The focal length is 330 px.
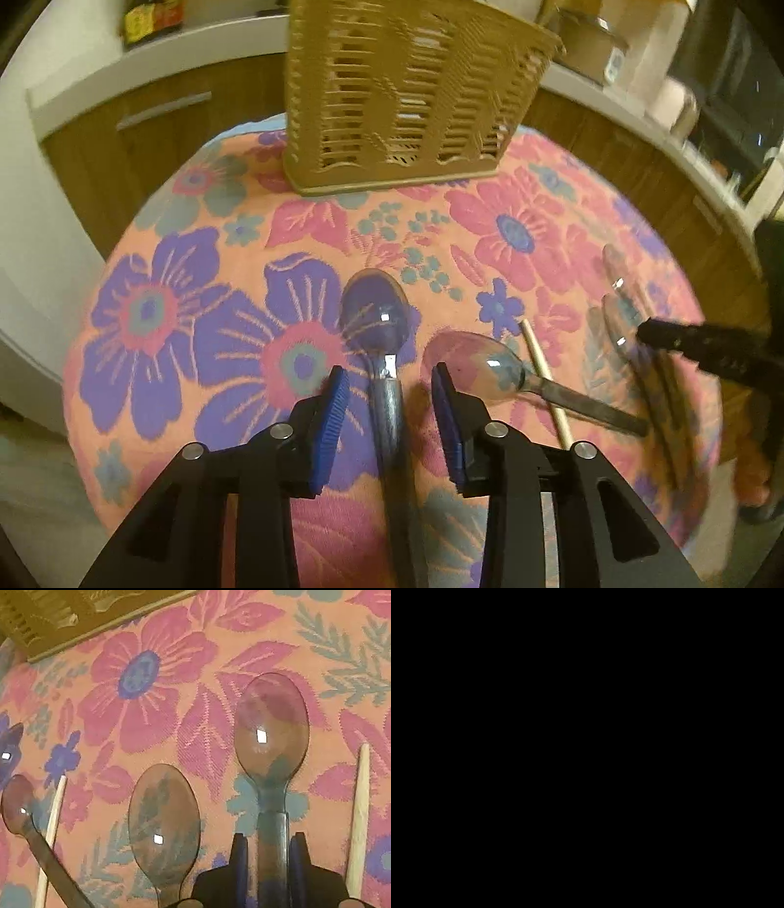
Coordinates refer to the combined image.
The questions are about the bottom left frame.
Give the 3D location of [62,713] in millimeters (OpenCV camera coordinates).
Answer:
(-96, -26, 220)

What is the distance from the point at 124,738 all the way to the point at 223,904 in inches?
4.83

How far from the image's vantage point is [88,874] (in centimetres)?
15.4

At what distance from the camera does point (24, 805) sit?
0.196 metres

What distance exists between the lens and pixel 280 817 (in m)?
0.126

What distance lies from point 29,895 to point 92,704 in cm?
12.6

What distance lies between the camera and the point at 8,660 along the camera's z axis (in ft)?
1.024

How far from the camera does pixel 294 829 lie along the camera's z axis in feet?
0.409

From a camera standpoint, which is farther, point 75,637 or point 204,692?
point 75,637

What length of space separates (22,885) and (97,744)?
0.100m

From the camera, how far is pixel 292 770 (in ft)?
0.434

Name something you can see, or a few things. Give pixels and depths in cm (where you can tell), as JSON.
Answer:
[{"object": "clear spoon", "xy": [270, 730]}, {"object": "chopstick", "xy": [51, 826], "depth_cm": 17.5}]

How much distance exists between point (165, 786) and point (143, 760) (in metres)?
0.025

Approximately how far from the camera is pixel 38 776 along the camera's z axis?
0.664 feet

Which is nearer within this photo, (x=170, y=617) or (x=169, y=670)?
(x=169, y=670)

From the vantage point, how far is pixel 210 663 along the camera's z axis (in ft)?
0.602

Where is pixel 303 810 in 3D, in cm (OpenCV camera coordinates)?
(4.4, 2.5, 12.7)

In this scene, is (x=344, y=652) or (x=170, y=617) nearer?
(x=344, y=652)
